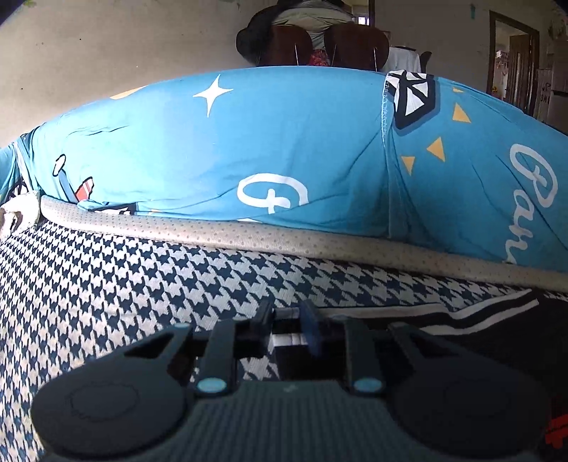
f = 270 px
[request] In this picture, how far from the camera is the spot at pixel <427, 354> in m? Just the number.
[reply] 0.075
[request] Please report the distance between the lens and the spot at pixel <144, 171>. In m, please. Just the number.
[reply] 0.290
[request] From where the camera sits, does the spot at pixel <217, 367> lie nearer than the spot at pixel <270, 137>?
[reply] yes
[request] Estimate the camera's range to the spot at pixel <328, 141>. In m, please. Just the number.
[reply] 0.229
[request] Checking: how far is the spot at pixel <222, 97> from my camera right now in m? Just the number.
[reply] 0.237
